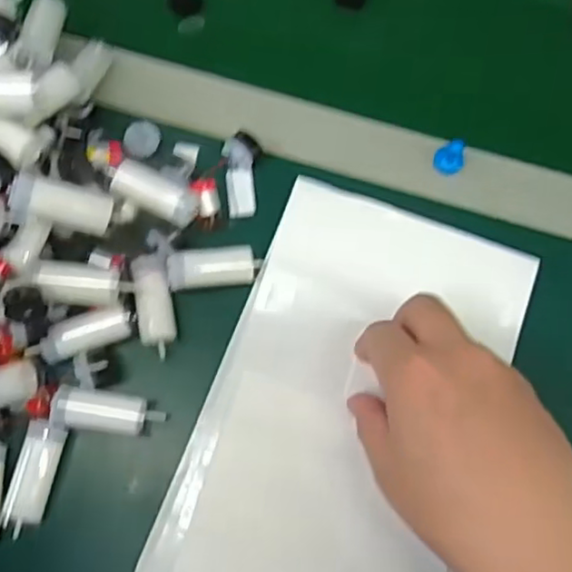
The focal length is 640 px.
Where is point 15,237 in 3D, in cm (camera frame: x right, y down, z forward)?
(-14.7, -2.7, 34.6)

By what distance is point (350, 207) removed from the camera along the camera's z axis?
38.2 centimetres

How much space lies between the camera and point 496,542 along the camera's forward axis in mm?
251

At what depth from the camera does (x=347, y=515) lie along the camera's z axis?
0.35 m

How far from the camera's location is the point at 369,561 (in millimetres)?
346

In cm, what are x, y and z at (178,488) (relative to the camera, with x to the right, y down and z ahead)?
(-5.8, 10.8, 35.2)

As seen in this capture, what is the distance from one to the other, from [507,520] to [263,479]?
14.6 centimetres

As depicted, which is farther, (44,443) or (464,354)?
(44,443)

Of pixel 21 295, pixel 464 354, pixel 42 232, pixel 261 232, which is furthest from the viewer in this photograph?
pixel 261 232

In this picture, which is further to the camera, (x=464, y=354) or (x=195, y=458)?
(x=195, y=458)

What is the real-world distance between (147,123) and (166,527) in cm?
23.4

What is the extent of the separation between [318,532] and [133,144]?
0.25 meters

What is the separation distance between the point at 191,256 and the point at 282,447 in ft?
0.39

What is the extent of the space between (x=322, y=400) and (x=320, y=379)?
1.2 cm

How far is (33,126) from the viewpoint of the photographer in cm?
34.1

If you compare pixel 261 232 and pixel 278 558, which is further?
pixel 261 232

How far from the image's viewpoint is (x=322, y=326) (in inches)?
14.56

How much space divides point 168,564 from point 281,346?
12.7cm

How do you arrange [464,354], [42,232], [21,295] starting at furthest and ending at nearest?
[42,232]
[21,295]
[464,354]

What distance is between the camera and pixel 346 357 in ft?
1.20

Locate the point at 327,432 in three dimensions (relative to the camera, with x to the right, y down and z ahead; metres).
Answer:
(0.023, 0.081, 0.362)

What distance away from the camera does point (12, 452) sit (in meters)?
0.35

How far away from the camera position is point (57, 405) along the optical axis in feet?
1.13
